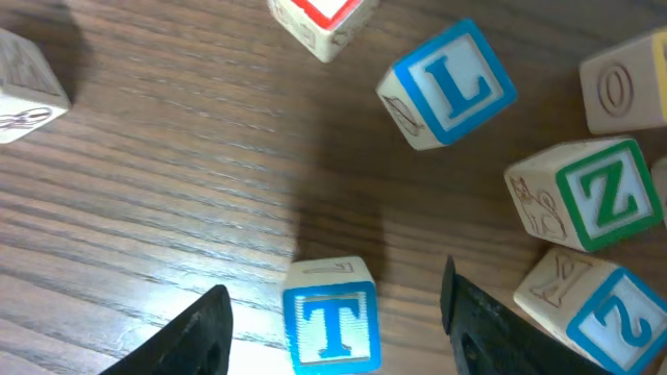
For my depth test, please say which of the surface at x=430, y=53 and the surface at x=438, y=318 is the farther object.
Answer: the surface at x=438, y=318
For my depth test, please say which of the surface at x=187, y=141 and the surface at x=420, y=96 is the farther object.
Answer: the surface at x=187, y=141
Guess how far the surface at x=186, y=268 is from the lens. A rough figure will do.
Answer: 13 cm
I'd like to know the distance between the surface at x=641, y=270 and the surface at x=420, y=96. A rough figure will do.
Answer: 13 cm
